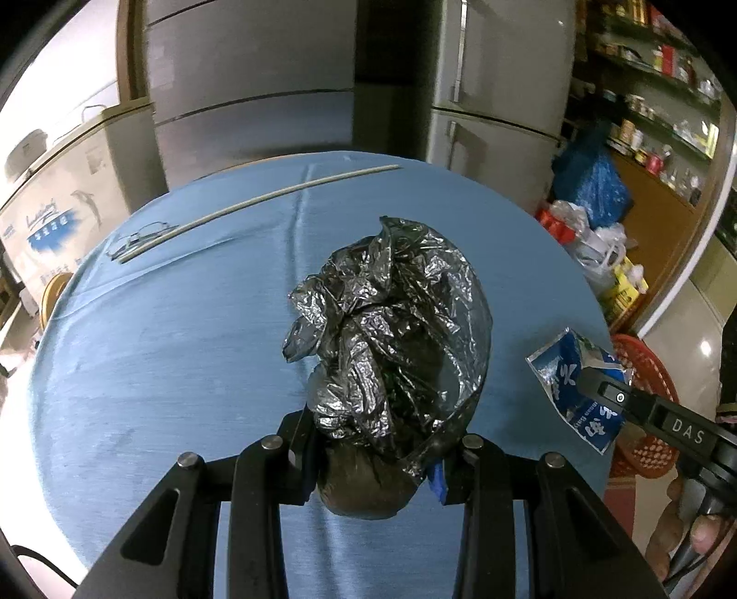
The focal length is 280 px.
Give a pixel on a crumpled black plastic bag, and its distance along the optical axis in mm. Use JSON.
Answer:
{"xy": [392, 332], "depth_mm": 76}

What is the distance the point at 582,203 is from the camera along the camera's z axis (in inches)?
37.70

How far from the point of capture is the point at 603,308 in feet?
3.163

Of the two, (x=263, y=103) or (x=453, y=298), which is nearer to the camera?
(x=453, y=298)

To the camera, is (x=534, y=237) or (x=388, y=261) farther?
(x=534, y=237)

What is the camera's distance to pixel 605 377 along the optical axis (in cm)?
12.9

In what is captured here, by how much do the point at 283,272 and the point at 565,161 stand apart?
1455 mm

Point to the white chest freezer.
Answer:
(60, 217)

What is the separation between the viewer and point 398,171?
20.80 inches

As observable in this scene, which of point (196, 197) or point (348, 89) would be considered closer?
point (196, 197)

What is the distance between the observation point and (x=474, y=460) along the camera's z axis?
6.8cm

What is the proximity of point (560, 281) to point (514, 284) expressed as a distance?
0.084 metres

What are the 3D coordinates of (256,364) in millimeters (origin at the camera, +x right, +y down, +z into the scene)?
(-92, 41, 222)

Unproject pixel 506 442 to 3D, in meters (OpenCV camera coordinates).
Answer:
(0.106, 0.096, 0.181)

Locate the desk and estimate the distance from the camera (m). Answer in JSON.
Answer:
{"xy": [184, 360], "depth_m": 0.219}

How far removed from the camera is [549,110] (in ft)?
2.022

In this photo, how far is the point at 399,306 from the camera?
0.079 meters

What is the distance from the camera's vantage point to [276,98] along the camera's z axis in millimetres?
536

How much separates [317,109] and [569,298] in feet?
2.300

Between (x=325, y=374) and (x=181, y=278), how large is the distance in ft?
1.012

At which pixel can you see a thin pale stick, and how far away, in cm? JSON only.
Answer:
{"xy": [255, 201], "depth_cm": 42.2}
